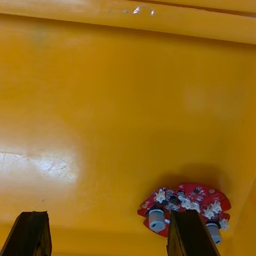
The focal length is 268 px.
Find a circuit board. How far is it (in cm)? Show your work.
Location: (185, 202)
Edge pixels: (141, 204), (229, 217)
Size in the image = √((229 - 141)² + (217 - 204)²) = 89 px
Real size ≈ 9.4 cm
Depth = focal length · real size / size in the image = 268 · 9.4 / 89 = 28.3 cm
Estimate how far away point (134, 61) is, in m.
0.226
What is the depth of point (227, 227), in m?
0.279
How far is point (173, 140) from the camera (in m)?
0.255
